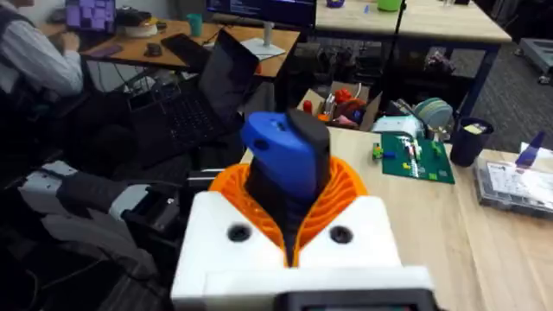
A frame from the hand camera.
Of the point at 275,95 and the point at 290,21, the one with the larger depth is the point at 275,95.
In this image, the depth of the point at 540,89 is roughly 3.02 m.
Between the point at 488,105 and the point at 334,35, the one that comes first in depth is the point at 334,35.
The point at 426,240 appears at a camera distance of 0.61 m.
The camera depth at the point at 340,72 is 2.81 m.
The distance of the point at 426,240 from the point at 340,72 is about 2.38 m.
